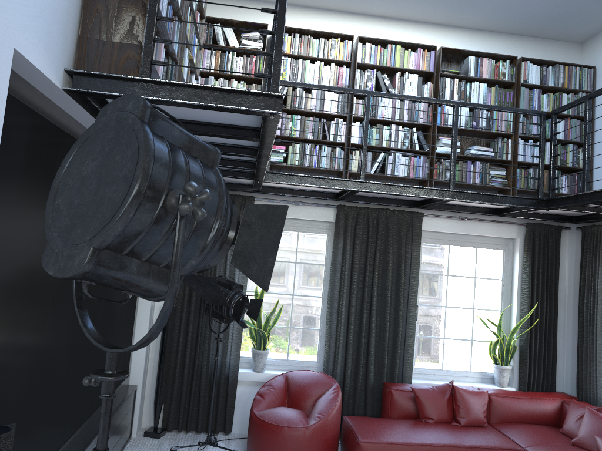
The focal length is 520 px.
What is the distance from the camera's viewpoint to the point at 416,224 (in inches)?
217

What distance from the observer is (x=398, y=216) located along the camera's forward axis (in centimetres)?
551

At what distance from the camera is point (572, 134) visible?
5626mm

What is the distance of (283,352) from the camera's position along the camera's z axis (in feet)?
18.0

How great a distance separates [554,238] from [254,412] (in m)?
3.65

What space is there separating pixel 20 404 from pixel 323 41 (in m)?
4.28

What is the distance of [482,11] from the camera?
18.0 ft

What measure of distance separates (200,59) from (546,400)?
4.71m

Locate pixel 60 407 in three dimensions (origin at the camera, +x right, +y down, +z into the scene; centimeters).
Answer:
(-138, 116, 298)

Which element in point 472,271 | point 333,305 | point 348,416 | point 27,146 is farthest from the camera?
point 472,271

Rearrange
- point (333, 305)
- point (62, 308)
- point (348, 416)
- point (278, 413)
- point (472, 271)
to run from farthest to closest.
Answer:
point (472, 271) → point (333, 305) → point (348, 416) → point (278, 413) → point (62, 308)

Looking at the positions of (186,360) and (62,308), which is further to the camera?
(186,360)

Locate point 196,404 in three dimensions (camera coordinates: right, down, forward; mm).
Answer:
(-1034, 1970, 5133)

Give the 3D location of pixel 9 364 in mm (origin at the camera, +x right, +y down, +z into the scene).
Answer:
(-1257, 692, 2247)

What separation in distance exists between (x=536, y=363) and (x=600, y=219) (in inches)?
64.4

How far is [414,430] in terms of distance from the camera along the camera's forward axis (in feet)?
15.0

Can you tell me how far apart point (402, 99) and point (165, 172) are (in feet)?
13.4

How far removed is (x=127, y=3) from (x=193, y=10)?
1604 mm

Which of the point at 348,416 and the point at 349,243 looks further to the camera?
the point at 349,243

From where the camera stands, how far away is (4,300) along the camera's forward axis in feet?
7.02

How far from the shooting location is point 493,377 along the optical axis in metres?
5.68

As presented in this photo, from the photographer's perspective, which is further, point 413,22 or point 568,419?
point 413,22

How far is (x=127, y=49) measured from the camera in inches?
93.0
